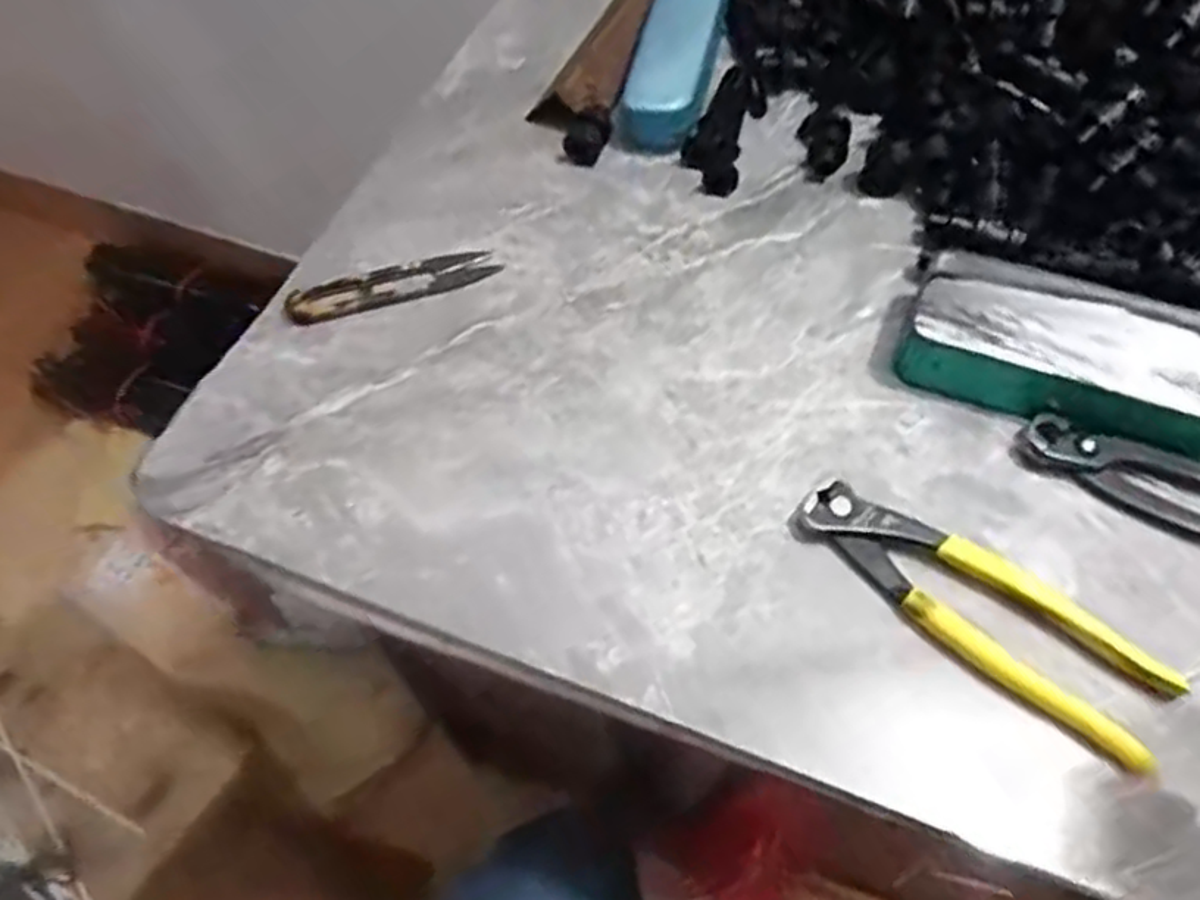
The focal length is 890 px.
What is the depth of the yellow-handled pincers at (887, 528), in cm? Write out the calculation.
Edges: (790, 517), (1155, 761)
Actual size ≈ 18.9 cm
Size in pixels = sqrt((1155 - 790)^2 + (761 - 517)^2) = 439 px
Distance from the camera = focal length * actual size / size in pixels = 890 * 18.9 / 439 = 38.3 cm
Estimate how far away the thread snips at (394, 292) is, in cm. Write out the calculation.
Edges: (286, 315), (501, 263)
Actual size ≈ 12.5 cm
Size in pixels = sqrt((501 - 286)^2 + (315 - 263)^2) = 221 px
Distance from the camera = focal length * actual size / size in pixels = 890 * 12.5 / 221 = 50.3 cm
